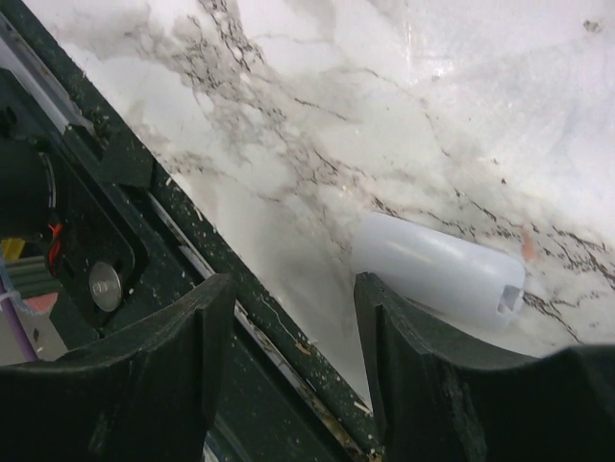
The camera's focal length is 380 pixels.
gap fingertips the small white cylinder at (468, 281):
6.4 cm
